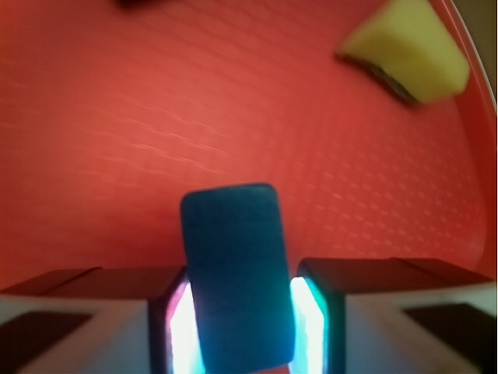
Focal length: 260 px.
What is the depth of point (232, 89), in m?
0.112
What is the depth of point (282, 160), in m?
0.120
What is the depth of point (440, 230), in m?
0.151
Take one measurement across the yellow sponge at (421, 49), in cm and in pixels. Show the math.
Real size ≈ 3.9 cm
Endpoints: (384, 83), (446, 28)
Size in the image = √((446 - 384)² + (83 - 28)²) = 83 px
